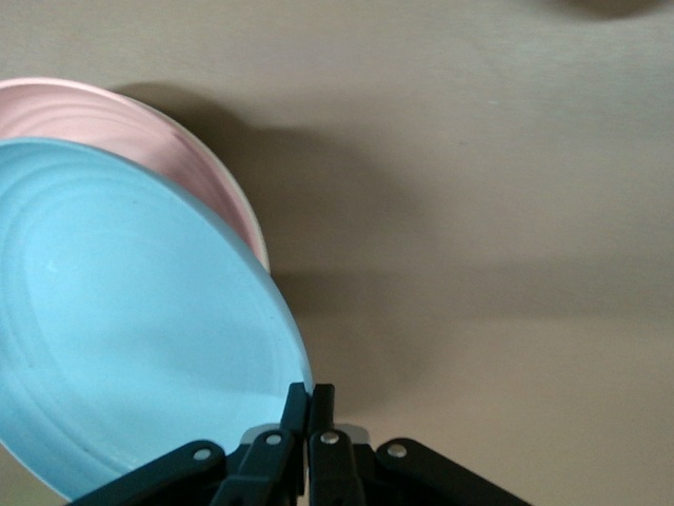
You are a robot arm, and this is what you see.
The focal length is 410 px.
Estimate how far from the lens the spot at pixel <77, 18> is. Roughly is fine.
=> roughly 0.21 m
Which sits in front relative to the camera, the spot at pixel <290, 153> or the spot at pixel <325, 329>?
=> the spot at pixel <290, 153>
What distance separates the spot at pixel <290, 153> from the spot at pixel <586, 355>? Roughly is fine.
=> roughly 0.21 m
How long would a straight line from the spot at pixel <325, 329> to the spot at pixel <598, 205> be? Roughly is fine.
=> roughly 0.17 m
What's the distance from my viewpoint to the spot at pixel <138, 304>? Roughly is fine.
=> roughly 0.19 m
Okay, how far behind the spot at pixel <482, 54> does the spot at pixel <586, 355> sit? Roughly is fine.
=> roughly 0.05 m
